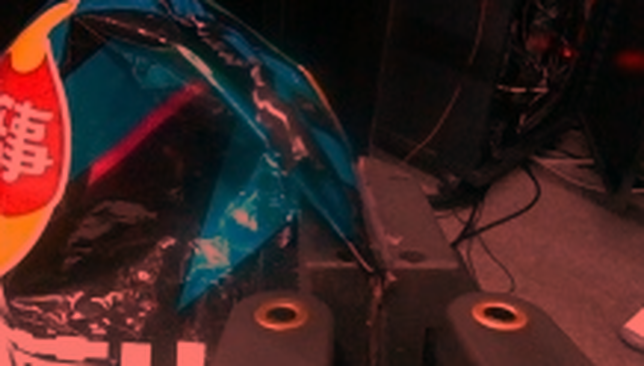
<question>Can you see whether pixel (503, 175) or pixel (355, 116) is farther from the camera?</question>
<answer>pixel (503, 175)</answer>
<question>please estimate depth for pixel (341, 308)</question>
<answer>around 0.08 m</answer>
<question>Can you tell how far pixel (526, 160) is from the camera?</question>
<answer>around 1.99 m</answer>
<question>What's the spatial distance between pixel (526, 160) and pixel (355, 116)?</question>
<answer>around 0.63 m</answer>
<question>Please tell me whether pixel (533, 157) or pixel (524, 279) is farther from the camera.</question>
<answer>pixel (533, 157)</answer>
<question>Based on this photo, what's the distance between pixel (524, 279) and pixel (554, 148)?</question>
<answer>around 0.69 m</answer>
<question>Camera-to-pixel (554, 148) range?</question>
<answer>around 2.08 m</answer>
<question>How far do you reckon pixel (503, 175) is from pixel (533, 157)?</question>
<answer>around 0.15 m</answer>
